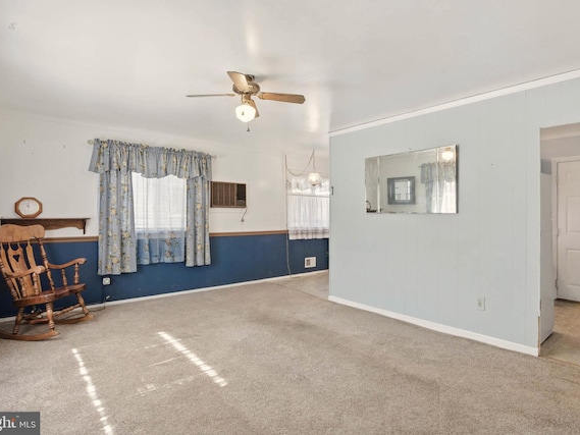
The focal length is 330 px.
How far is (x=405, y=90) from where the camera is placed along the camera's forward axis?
2.99 meters

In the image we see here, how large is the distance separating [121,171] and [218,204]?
1452mm

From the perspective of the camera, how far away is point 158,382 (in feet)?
7.54

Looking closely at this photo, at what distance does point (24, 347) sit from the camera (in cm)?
290

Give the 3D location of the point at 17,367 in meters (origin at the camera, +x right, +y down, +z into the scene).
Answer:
(-2.03, 1.12, 2.53)

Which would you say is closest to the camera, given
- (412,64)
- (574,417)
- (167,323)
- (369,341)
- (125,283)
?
(574,417)

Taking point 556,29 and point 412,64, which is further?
point 412,64

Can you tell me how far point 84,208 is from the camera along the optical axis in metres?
4.19

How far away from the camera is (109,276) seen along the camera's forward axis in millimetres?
4338

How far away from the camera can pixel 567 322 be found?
3427 millimetres

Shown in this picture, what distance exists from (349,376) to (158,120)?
3.48 m

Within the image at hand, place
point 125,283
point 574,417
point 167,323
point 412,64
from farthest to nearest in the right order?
point 125,283 → point 167,323 → point 412,64 → point 574,417

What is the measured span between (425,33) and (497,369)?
2.41 meters

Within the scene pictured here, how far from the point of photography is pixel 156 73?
2700mm

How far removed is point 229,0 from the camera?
1776mm

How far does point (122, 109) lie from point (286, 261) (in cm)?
360

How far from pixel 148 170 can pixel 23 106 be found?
1419mm

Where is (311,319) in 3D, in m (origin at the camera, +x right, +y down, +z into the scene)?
(0.24, 1.12, 3.66)

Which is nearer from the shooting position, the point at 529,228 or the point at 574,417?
the point at 574,417

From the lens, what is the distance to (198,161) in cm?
494

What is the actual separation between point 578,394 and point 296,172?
4.89m

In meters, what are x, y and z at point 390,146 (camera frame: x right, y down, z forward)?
(1.14, -0.81, 3.76)
